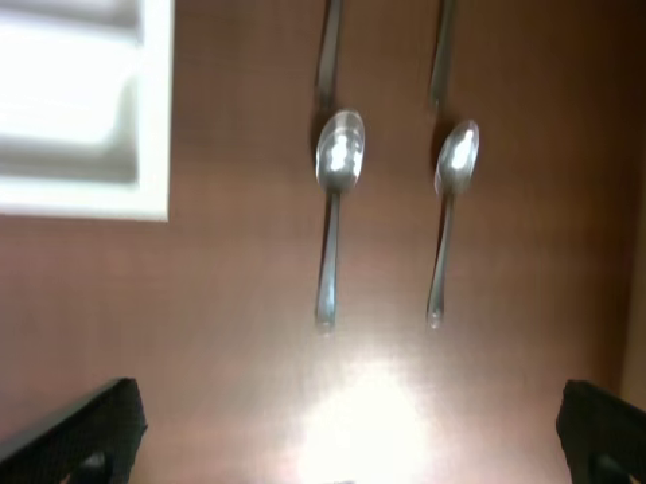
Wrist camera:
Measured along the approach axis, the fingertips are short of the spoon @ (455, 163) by 13.9 inches.
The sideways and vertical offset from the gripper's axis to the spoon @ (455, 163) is 4.1 inches right and 1.5 inches down.
